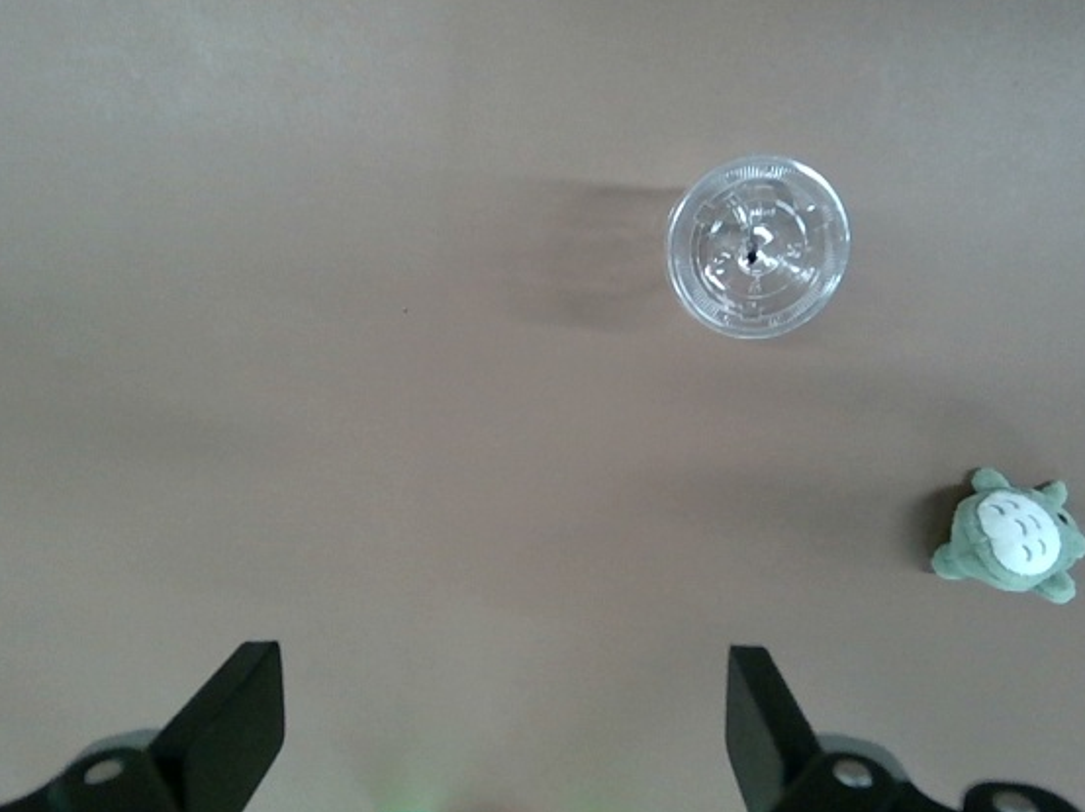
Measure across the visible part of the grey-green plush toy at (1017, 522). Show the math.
Actual size ≈ 7.8 cm
Opposite edges: (1003, 588), (1025, 487)
Size in the image = √((1025 - 1003)² + (588 - 487)²) = 103 px
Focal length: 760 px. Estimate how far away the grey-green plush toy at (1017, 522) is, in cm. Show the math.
Depth = focal length · actual size / size in the image = 760 · 7.8 / 103 = 57.6 cm
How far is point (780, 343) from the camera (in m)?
0.57
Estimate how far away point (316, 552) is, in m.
0.61
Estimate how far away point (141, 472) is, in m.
0.59
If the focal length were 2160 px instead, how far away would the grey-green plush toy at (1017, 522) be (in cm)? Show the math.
Depth = focal length · actual size / size in the image = 2160 · 7.8 / 103 = 163.6 cm
